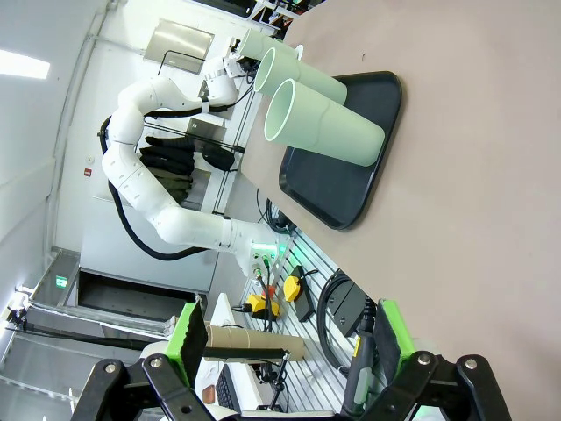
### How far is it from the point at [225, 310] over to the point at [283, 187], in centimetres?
69.8 cm.

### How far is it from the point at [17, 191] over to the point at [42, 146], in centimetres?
80.6 cm.

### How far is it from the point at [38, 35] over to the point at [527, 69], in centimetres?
347.7 cm.

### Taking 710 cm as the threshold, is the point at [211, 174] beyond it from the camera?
No.

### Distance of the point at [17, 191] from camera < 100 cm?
No.

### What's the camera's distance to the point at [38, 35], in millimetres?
1973 mm.

